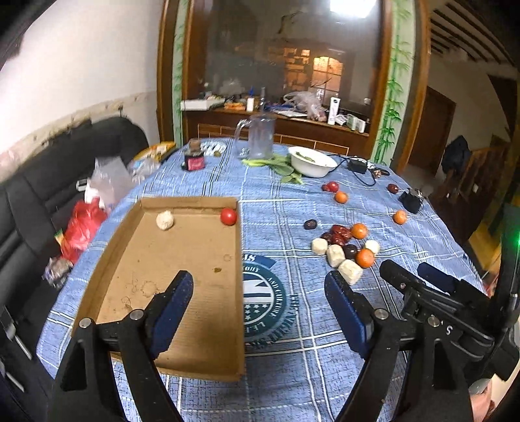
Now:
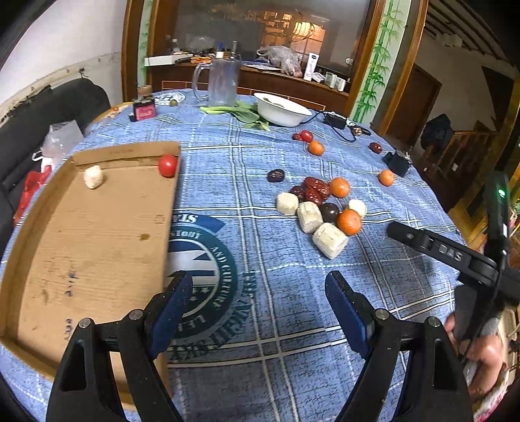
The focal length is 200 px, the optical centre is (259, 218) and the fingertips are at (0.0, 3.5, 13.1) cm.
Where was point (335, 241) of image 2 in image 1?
[353, 272]
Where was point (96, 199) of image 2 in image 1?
[169, 238]
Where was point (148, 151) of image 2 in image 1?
[211, 203]
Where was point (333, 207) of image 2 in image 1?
[353, 247]
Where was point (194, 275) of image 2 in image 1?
[257, 296]
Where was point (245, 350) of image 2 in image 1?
[292, 344]
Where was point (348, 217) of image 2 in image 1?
[364, 254]
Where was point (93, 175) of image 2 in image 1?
[166, 219]
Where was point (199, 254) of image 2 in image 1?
[259, 282]
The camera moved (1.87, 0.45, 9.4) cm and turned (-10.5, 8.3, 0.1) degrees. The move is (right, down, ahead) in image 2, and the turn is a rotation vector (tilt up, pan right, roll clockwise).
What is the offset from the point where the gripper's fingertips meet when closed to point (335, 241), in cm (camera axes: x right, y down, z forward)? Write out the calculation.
Match in image 1: (353, 272)
Lens distortion: too large to triangulate
Estimated depth ≈ 19.3 cm
Right of the camera ≈ 7.8 cm
Down from the camera ≈ 2.3 cm
From the fingertips = (right, down, depth) - fingertips = (7.8, 2.3, 19.3) - (0.0, 3.5, 13.1) = (7.8, -1.2, 6.2) cm
Would closing now pinch that exact spot? no
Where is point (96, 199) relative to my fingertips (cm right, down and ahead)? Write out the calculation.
Match in image 1: (169, 238)
Lens distortion: too large to triangulate
Estimated depth ≈ 19.9 cm
Right of the camera ≈ -21.5 cm
Down from the camera ≈ -2.6 cm
From the fingertips = (right, down, depth) - fingertips = (-21.5, -2.6, 19.9) - (0.0, 3.5, 13.1) = (-21.5, -6.1, 6.8) cm
Would closing now pinch that exact spot? no
